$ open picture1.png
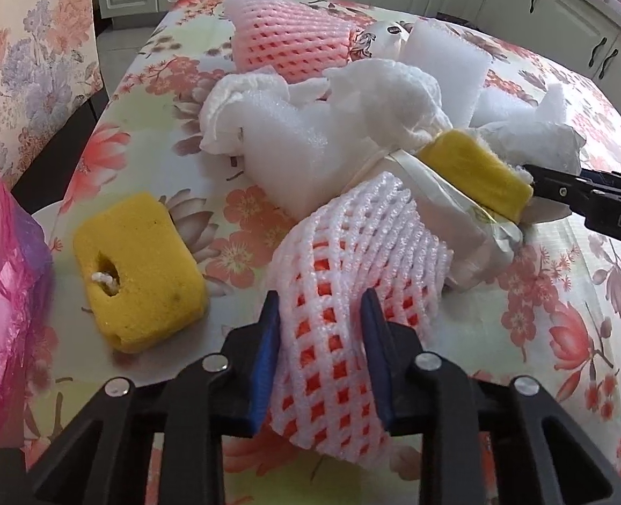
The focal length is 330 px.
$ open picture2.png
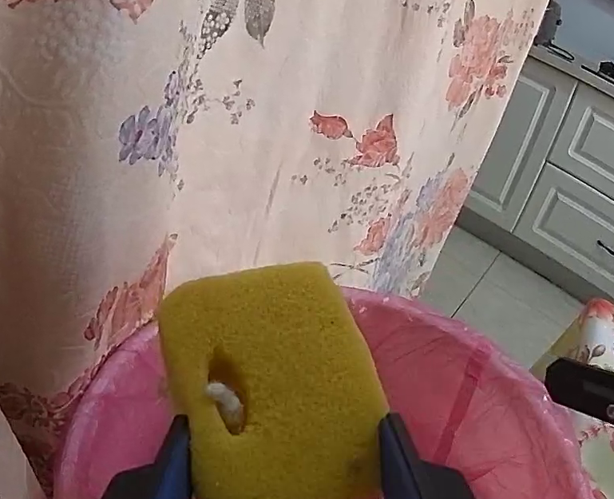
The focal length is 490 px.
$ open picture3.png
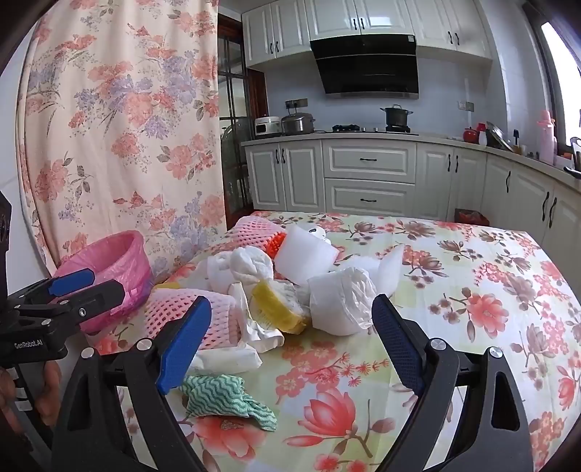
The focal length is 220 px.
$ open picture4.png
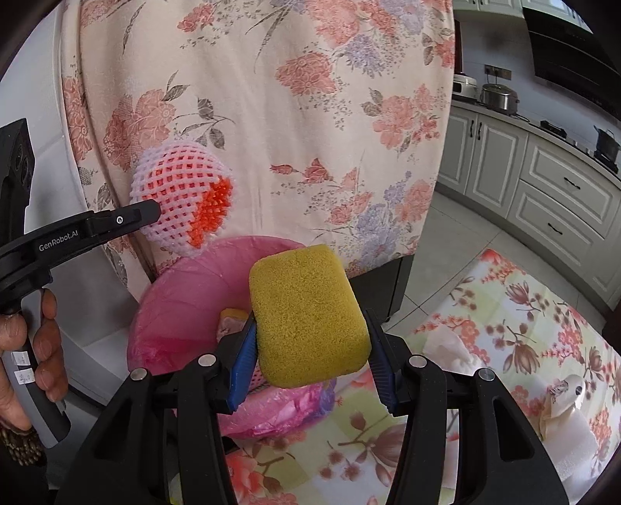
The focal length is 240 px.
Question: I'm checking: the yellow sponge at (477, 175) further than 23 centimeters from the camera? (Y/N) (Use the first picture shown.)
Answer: N

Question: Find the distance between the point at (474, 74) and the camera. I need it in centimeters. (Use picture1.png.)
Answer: 17.8 centimeters

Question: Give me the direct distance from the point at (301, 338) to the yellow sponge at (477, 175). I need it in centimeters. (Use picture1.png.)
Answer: 11.6 centimeters

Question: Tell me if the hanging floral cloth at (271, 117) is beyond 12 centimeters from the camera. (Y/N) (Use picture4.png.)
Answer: Y

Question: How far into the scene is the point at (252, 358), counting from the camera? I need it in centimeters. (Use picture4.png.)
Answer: 9.2 centimeters

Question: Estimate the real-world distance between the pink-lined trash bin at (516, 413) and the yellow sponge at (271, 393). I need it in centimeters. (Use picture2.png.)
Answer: 17.9 centimeters

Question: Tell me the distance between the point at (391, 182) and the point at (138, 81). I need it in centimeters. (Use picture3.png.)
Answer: 163.8 centimeters

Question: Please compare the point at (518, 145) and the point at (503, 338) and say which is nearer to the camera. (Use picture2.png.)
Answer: The point at (503, 338)

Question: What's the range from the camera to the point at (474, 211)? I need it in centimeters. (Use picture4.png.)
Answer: 146.2 centimeters

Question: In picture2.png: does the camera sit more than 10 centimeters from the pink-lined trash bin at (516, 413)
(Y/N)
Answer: Y

